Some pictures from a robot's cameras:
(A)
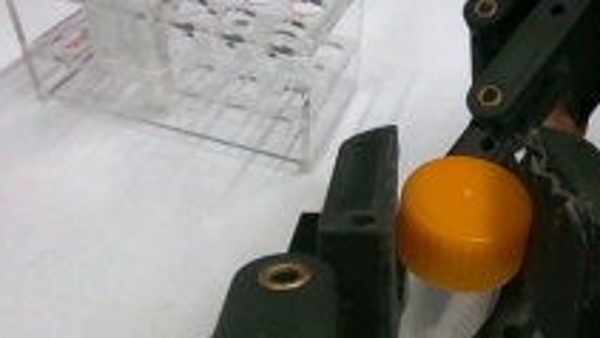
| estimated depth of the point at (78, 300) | 26.1 centimeters. |
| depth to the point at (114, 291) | 26.4 centimeters. |
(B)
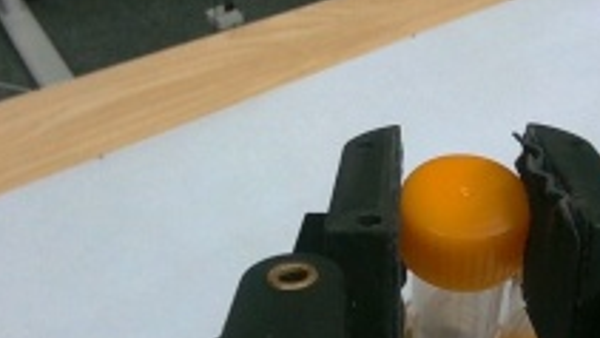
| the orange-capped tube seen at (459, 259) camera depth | 8.1 centimeters. |
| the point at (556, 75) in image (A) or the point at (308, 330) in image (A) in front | The point at (308, 330) in image (A). |
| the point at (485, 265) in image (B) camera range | 8.2 centimeters. |
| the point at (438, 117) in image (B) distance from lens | 32.9 centimeters. |
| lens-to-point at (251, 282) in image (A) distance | 7.0 centimeters. |
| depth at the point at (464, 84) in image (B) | 35.2 centimeters. |
